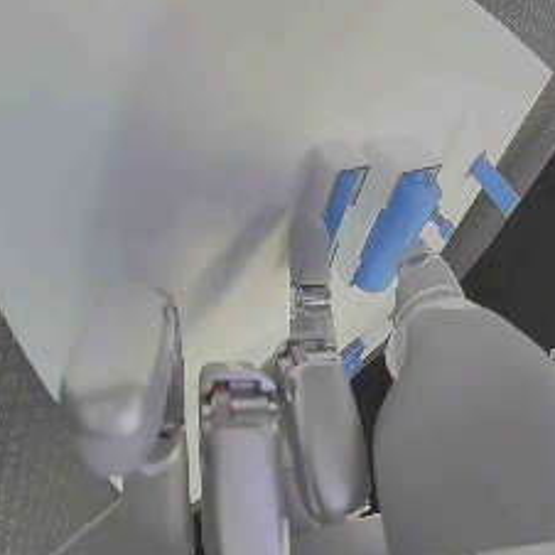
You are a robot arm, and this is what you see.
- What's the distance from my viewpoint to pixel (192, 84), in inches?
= 3.2
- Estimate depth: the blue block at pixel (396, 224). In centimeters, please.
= 15.1
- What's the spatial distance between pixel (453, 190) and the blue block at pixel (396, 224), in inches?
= 4.8
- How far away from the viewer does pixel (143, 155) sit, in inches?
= 3.3
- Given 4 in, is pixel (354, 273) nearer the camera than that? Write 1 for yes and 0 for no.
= 0
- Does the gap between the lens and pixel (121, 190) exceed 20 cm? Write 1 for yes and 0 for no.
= 0
